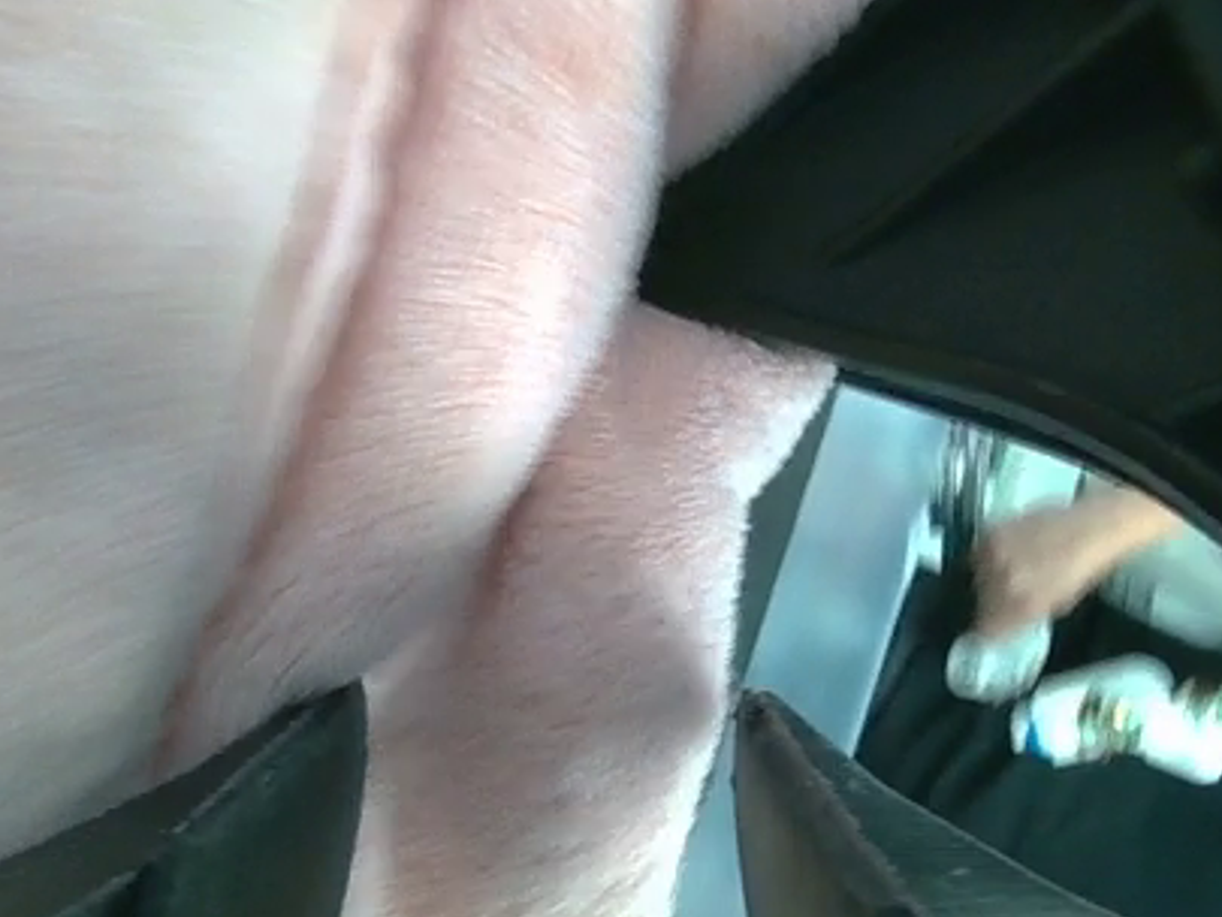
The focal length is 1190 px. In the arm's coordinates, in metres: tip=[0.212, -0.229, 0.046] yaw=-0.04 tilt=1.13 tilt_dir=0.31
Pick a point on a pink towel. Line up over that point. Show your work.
Pink towel: pixel (146, 354)
Going straight down, the gripper lands at: (490, 695)
Gap right in the picture ~ -0.020 m
Gap up in the picture ~ 0.048 m
Picture right, in the arm's axes = (cos(yaw), sin(yaw)) = (cos(-0.04), sin(-0.04)) = (0.999, -0.040)
Picture up, in the arm's axes = (-sin(yaw), cos(yaw)) = (0.040, 0.999)
Move = gap right * picture right + gap up * picture up = -0.020 * (0.999, -0.040) + 0.048 * (0.040, 0.999) = (-0.018, 0.049) m
Target = tip + move = (0.212, -0.229) + (-0.018, 0.049) = (0.194, -0.180) m
Length of the move = sqrt((-0.018)**2 + 0.049**2) = 0.052 m
Already lined up (within 0.02 m)? 0.052 >= 0.02, so no
